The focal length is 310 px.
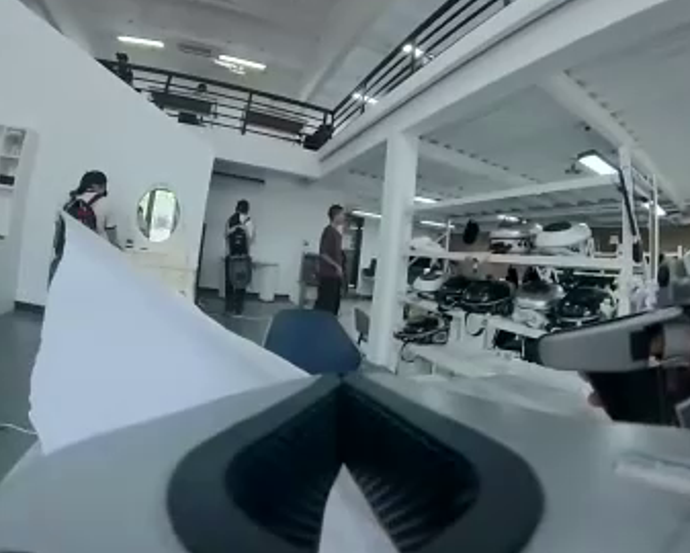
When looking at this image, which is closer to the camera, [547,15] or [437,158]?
[547,15]

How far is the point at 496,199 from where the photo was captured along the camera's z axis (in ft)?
6.730

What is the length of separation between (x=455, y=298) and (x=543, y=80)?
174.8 centimetres

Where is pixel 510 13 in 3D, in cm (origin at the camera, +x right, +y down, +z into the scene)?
(113.2, -168.1, 145.2)

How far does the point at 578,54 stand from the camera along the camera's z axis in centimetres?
129.9

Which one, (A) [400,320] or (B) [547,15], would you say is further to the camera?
(A) [400,320]

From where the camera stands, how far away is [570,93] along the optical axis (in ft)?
6.150

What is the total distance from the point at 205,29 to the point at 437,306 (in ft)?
25.996

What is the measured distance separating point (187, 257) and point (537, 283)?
10.353 ft

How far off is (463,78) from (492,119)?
999mm

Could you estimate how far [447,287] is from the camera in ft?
8.134

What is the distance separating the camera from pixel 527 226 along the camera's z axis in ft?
6.484

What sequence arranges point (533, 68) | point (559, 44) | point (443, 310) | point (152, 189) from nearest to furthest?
1. point (559, 44)
2. point (533, 68)
3. point (443, 310)
4. point (152, 189)

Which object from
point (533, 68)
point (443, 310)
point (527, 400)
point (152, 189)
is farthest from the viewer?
point (152, 189)

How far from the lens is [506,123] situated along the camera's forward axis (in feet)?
9.345

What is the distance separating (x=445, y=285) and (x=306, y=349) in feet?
5.322

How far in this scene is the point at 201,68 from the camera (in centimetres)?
653.5

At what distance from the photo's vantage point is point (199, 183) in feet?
9.959

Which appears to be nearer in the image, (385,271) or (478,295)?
(478,295)

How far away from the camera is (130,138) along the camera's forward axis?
264.1cm

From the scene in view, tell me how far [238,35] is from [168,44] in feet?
6.024

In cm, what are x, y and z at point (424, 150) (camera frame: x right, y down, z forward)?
(101.5, -155.2, 358.9)

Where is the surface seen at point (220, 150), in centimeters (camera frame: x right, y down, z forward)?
(-194.2, -191.4, 429.1)
